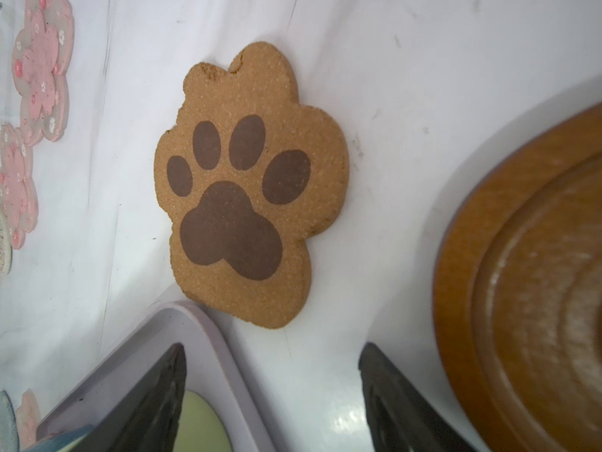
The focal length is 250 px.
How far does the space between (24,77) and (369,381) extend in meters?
0.420

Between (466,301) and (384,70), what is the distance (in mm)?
75

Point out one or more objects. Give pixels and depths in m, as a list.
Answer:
- paw coaster [250, 187]: 0.115 m

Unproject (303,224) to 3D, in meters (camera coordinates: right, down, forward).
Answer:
(0.000, -0.001, 0.106)

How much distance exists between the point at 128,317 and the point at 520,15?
253 millimetres

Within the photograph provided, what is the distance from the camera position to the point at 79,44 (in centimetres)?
18.4

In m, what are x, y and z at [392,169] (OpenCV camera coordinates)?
(0.032, -0.019, 0.094)

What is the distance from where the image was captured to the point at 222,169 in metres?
0.121

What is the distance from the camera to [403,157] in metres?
0.092

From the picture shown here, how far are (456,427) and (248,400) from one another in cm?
8.5

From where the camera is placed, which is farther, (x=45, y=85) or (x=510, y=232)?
(x=45, y=85)

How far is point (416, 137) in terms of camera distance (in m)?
0.090

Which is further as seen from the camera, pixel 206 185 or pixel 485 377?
pixel 206 185

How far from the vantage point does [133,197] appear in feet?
0.548

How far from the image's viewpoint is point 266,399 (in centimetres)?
13.0

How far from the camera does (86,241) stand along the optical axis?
0.206 m

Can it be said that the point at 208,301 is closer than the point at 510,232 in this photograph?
No

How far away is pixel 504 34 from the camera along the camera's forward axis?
0.078m
